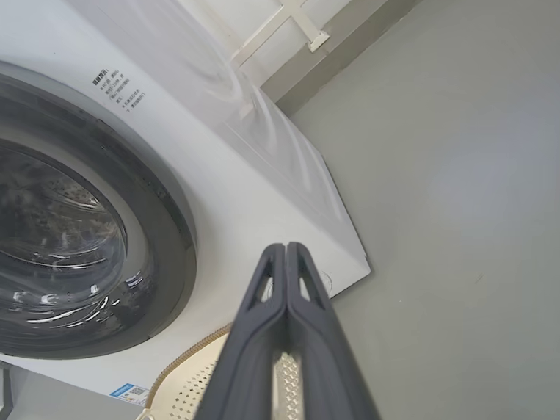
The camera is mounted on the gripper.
- What's the camera-distance offset of the surface at 357,37 beyond the surface at 182,175? I need it in cm. Round it.
= 60
- What's the distance from my viewpoint to the machine located at 244,189? I need it in cm. Round it.
= 43
- Which is closer: the surface at 520,413, the surface at 39,269?
= surface at 520,413
- How far is the machine located at 244,189 located from the surface at 357,37? I need it in cm. Round it.
= 79
